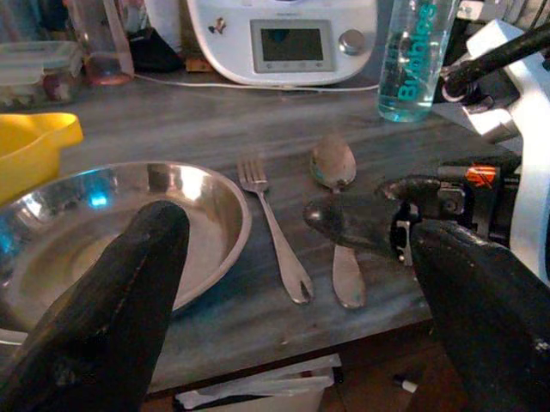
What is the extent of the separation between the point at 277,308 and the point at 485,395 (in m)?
0.133

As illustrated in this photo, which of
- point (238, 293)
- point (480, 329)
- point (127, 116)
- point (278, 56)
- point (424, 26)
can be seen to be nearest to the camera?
point (480, 329)

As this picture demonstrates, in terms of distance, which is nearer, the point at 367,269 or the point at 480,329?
the point at 480,329

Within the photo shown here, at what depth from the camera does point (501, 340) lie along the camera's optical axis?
0.205 feet

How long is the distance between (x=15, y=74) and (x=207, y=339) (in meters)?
0.429

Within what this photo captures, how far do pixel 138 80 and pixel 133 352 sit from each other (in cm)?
59.2

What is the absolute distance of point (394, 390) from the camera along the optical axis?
84.6cm

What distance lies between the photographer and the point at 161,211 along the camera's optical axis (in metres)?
0.091

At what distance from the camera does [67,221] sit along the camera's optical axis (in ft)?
0.767

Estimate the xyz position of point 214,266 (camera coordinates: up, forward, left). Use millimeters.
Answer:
(-38, 207, 39)

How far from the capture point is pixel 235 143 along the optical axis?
372 millimetres

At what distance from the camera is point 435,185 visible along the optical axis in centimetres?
15.7

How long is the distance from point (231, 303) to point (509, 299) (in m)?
0.154

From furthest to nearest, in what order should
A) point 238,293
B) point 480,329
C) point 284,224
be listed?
point 284,224 > point 238,293 > point 480,329

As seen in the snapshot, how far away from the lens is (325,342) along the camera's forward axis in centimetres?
18.3

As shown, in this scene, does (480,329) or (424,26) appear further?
(424,26)

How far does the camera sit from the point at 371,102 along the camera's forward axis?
0.499 metres

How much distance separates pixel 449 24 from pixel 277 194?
0.287 metres

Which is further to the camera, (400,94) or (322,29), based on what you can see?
(322,29)

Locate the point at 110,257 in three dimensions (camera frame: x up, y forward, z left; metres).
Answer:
(-0.011, 0.070, 0.034)

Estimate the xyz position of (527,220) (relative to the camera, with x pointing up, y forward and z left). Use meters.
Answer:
(-0.007, 0.125, -0.089)

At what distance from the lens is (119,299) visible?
2.45 inches

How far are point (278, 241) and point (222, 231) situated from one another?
39 mm
